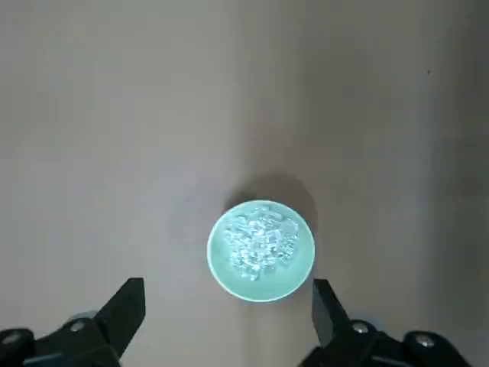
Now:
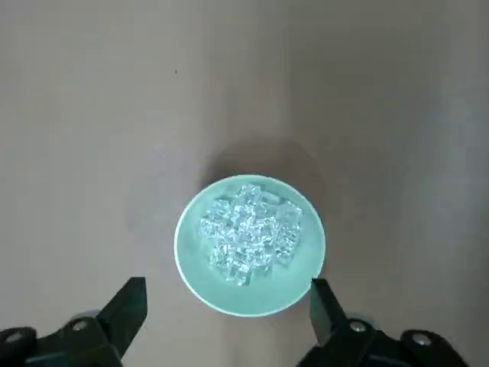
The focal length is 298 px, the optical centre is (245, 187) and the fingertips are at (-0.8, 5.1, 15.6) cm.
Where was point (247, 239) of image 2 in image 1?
[258, 246]
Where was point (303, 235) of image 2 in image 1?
[299, 243]
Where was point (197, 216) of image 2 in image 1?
[222, 229]
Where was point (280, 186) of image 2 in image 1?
[282, 207]
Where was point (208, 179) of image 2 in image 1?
[230, 201]
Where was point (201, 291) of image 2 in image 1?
[225, 283]
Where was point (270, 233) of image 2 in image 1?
[275, 241]
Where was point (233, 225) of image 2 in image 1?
[248, 235]
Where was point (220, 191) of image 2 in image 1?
[239, 211]
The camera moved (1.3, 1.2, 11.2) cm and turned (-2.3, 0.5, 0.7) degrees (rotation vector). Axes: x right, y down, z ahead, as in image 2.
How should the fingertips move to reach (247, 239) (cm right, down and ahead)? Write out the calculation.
Match in image 1: (258, 246)
Lens distortion: small
Without the rotation = (258, 246) rotated by (2.3, -0.5, -0.7) degrees = (256, 233)
Parallax in x = 256 - 247 = 9 px, too small to triangulate
Estimated depth ≈ 29.4 cm
Right of the camera = (x - centre x) * depth / focal length = (247 - 245) * 29.4 / 298 = 0.2 cm
Down from the camera = (y - centre y) * depth / focal length = (239 - 187) * 29.4 / 298 = 5.1 cm
From the fingertips = (right, down, depth) - fingertips = (0.2, 5.1, 29.4) - (-0.8, 5.1, 15.6) = (1.0, 0.0, 13.8) cm
Between the fingers? no
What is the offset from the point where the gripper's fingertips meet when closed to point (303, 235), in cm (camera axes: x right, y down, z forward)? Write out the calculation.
Match in image 1: (299, 243)
Lens distortion: small
Without the rotation = (299, 243) rotated by (2.3, -0.5, -0.7) degrees = (297, 230)
Parallax in x = 297 - 303 = -6 px, too small to triangulate
Estimated depth ≈ 28.1 cm
Right of the camera = (x - centre x) * depth / focal length = (303 - 245) * 28.1 / 298 = 5.5 cm
Down from the camera = (y - centre y) * depth / focal length = (235 - 187) * 28.1 / 298 = 4.5 cm
From the fingertips = (right, down, depth) - fingertips = (5.5, 4.5, 28.1) - (-0.8, 5.1, 15.6) = (6.3, -0.6, 12.5) cm
Between the fingers? no
